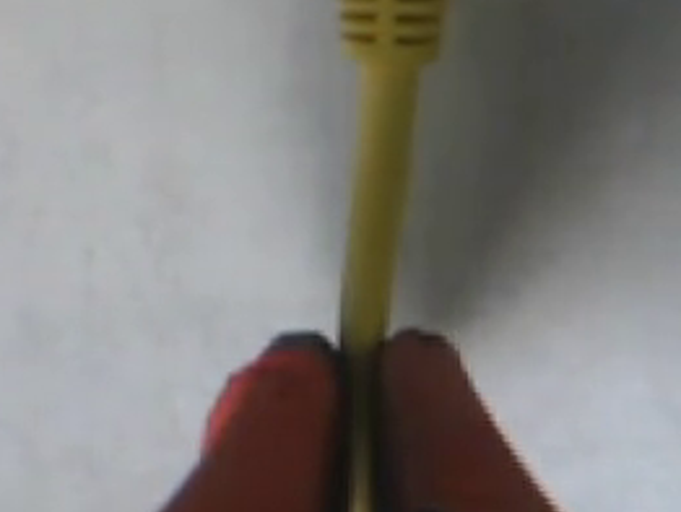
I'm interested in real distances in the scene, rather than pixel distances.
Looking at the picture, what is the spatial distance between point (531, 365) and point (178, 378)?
41 mm

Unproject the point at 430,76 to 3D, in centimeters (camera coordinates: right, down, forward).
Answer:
(0.9, -1.8, 13.1)

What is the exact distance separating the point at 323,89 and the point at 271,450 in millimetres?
51

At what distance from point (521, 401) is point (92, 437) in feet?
0.17

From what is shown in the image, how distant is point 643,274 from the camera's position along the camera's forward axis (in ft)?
0.43

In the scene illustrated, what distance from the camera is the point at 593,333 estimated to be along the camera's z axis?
0.14 metres

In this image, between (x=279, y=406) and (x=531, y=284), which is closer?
(x=279, y=406)

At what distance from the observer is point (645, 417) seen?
0.453 ft

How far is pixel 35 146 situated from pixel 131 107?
0.01m

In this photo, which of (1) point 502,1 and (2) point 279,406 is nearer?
(2) point 279,406

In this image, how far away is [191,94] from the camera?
13.9cm

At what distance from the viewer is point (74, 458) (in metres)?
0.16

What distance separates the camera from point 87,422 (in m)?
0.16

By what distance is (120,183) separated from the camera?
0.15 meters

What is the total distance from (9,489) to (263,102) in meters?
0.06

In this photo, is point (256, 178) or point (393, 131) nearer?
point (393, 131)

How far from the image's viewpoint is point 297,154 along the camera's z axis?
0.14 meters

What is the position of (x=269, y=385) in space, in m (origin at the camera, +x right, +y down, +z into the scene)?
(-0.006, 0.010, 0.104)

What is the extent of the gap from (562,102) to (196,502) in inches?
2.39

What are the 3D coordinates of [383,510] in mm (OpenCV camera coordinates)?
(3, 19, 99)

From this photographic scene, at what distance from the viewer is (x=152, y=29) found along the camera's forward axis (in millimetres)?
138
